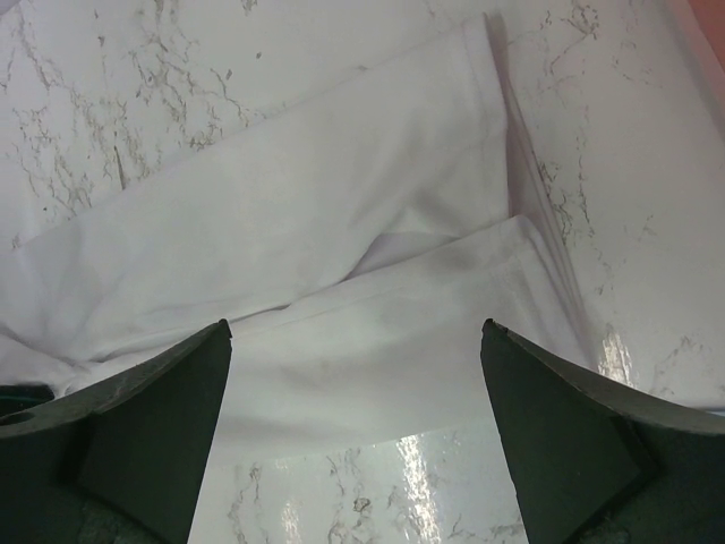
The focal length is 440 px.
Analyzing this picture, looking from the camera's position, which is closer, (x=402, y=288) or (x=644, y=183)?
(x=644, y=183)

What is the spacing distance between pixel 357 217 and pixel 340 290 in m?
0.046

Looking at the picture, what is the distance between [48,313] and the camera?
39.3 centimetres

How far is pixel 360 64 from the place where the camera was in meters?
0.270

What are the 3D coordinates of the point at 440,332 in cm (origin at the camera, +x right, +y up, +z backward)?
(4.5, -3.3, -24.7)

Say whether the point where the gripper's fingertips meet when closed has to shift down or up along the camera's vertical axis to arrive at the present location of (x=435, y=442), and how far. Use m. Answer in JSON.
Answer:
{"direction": "down", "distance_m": 0.074}

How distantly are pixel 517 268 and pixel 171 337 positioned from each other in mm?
242

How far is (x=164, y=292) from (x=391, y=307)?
0.183 meters

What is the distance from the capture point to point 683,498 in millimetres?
58

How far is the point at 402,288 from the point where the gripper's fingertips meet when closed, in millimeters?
111

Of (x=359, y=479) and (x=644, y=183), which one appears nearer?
(x=644, y=183)

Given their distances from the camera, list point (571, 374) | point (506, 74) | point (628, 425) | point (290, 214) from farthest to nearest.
point (290, 214)
point (506, 74)
point (571, 374)
point (628, 425)

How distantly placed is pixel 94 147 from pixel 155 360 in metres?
0.339

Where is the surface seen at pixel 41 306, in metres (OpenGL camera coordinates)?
(-0.290, -0.030, -0.398)

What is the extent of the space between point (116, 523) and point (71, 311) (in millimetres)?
363

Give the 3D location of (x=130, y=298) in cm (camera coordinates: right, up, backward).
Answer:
(-18.2, -2.0, -35.0)

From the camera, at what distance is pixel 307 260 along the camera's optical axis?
28.3 centimetres

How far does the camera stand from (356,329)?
0.881ft

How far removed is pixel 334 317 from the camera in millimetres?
274

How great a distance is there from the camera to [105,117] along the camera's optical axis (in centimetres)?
36.6

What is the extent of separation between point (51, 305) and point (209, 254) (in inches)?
7.43

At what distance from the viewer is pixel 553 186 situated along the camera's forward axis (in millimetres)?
224

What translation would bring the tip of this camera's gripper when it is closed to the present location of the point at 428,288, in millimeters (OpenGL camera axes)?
(41, 12, -101)

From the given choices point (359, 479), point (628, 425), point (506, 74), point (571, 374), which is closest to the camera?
point (628, 425)

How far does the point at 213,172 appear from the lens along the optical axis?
0.316 meters

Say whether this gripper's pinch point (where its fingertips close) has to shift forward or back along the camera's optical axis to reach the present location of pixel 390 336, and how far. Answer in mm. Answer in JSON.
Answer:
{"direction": "forward", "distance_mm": 110}

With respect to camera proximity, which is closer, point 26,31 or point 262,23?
point 262,23
